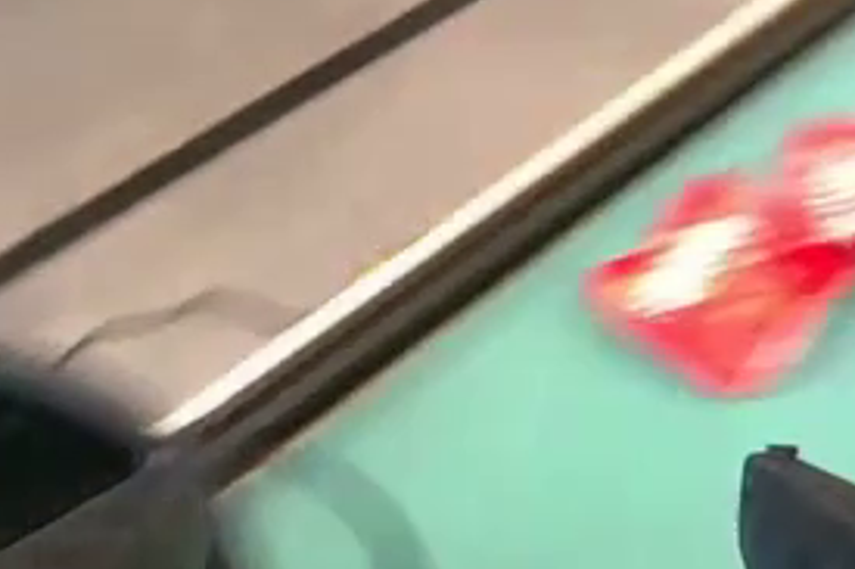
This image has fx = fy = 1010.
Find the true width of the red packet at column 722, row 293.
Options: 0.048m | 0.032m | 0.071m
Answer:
0.071m
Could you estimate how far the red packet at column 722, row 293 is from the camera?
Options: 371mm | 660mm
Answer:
371mm
